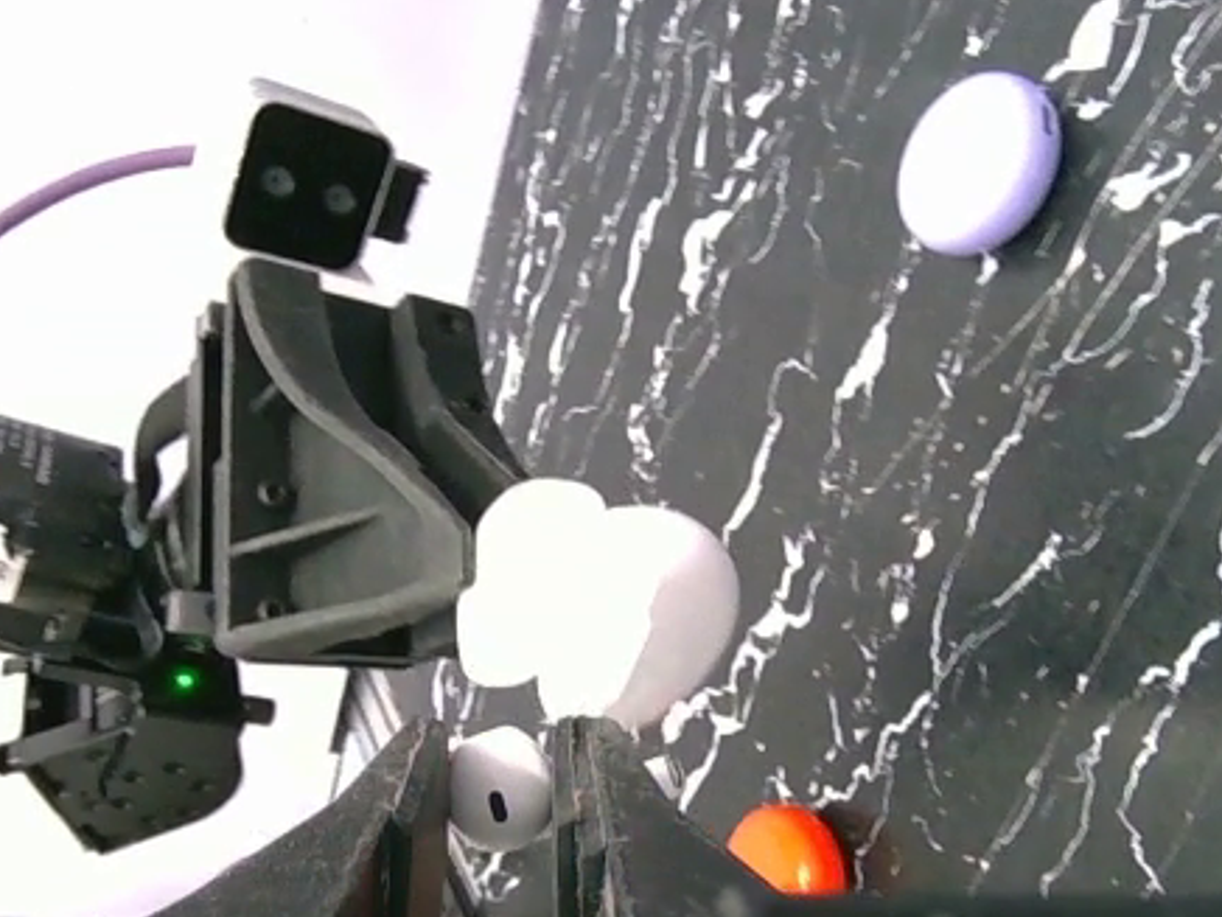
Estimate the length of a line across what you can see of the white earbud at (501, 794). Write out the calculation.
True size ~ 1.7 cm
Edge pixels: (501, 727), (501, 851)
Size in pixels = 851 - 727 = 124 px
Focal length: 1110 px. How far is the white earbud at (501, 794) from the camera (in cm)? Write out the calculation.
Depth = focal length * true size / size in pixels = 1110 * 1.7 / 124 = 15.2 cm
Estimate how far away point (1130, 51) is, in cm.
28.3
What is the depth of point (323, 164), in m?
0.303
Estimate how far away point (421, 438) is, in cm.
28.4
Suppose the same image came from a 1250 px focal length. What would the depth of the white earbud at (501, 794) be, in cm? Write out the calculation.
Depth = focal length * true size / size in pixels = 1250 * 1.7 / 124 = 17.1 cm
